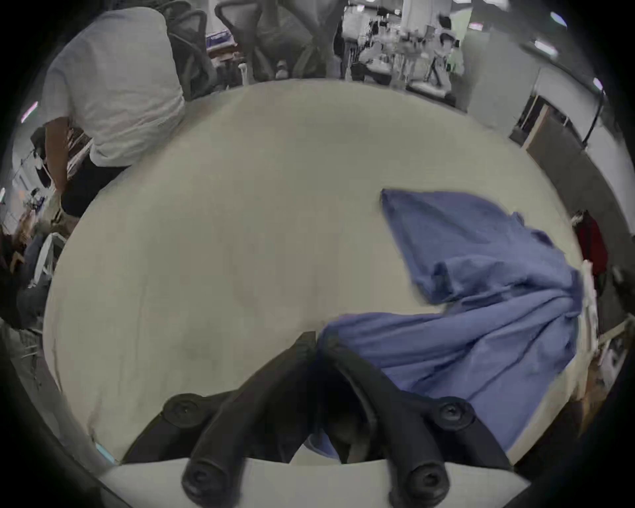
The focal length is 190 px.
- How far away does point (305, 219) sit from the point where this was shot?
- ~22.4 cm.
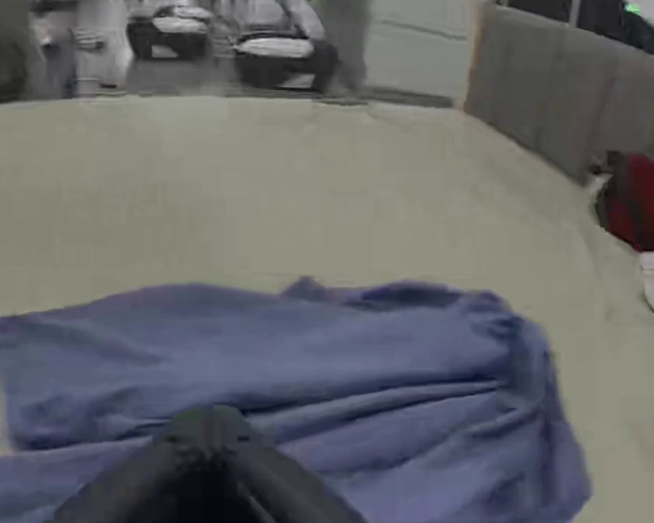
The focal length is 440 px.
- How far away does point (213, 135) sit from the point where this was shot?
- ~75.3 cm.
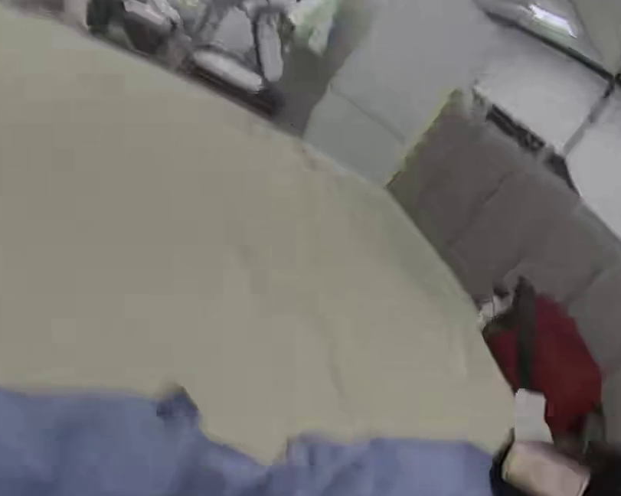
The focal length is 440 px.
- How far away does point (469, 193) sit from the point where this was shot?
- ~110.0 cm.
